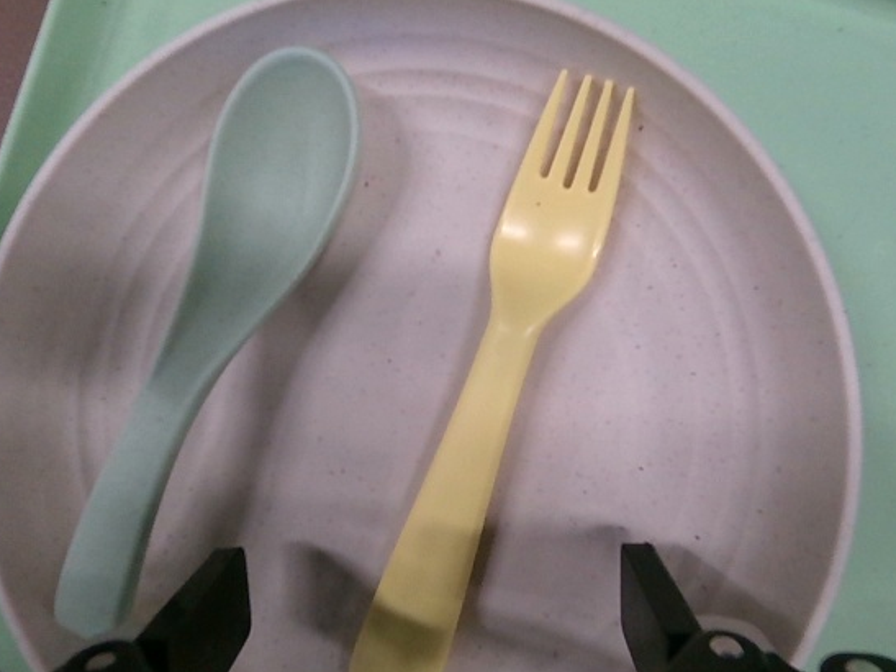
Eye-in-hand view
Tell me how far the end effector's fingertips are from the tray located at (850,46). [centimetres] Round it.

approx. 16 cm

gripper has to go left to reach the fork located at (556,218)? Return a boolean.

false

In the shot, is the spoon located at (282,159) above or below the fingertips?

above

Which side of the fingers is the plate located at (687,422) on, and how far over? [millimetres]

61 mm right

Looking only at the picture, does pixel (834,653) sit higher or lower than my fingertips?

lower

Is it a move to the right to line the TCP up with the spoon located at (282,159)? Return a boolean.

false

